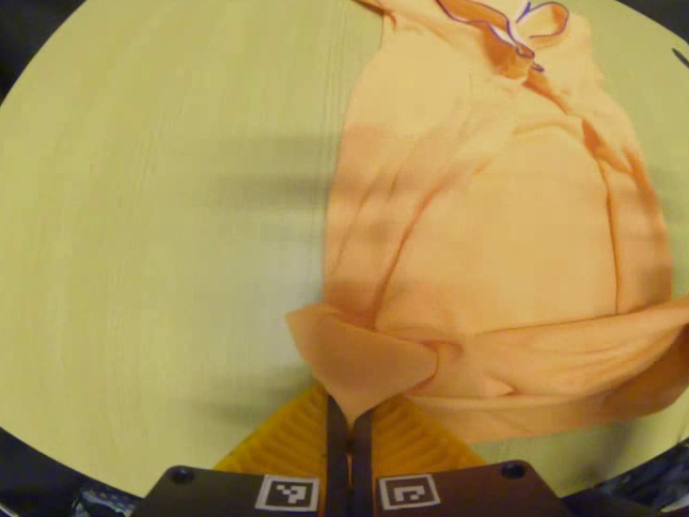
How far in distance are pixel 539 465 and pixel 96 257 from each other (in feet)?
1.149

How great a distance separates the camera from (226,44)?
23.2 centimetres

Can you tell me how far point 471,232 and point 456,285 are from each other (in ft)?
0.124

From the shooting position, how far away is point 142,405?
179mm

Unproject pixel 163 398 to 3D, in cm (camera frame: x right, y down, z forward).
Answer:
(-11.5, 10.4, 18.0)

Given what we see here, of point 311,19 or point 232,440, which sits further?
point 311,19

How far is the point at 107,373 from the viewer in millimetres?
182

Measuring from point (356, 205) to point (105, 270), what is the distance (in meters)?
0.178

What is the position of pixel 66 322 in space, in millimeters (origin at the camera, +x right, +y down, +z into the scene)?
(-206, 57, 188)

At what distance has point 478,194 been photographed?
7.69 inches

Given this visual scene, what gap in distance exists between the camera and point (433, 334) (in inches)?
6.77

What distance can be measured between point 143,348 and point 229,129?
177mm

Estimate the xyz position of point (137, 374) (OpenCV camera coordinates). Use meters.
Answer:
(-0.136, 0.088, 0.183)

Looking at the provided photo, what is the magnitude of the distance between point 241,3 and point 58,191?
27.5cm

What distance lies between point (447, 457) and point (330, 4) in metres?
0.380

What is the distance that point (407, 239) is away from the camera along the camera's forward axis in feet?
0.612

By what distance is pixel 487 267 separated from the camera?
0.185 m

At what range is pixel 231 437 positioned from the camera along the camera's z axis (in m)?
0.176

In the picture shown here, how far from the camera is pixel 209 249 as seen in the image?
19.7 cm
